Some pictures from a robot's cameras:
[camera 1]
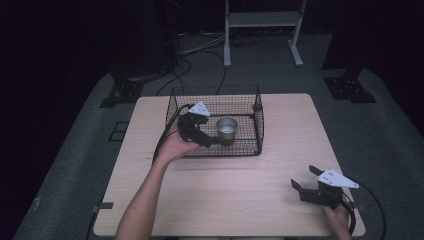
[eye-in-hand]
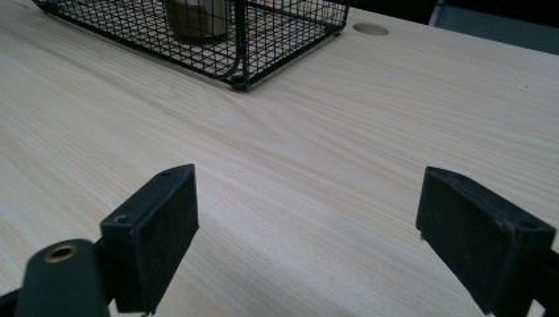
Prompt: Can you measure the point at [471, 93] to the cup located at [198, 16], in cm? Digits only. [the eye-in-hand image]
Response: 27.7

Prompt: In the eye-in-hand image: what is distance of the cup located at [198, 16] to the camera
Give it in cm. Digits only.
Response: 29.0

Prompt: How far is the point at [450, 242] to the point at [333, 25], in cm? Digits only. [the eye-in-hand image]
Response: 34.1

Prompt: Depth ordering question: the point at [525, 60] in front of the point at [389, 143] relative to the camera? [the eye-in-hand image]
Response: No

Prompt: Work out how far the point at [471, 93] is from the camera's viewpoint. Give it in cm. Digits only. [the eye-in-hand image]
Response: 26.9

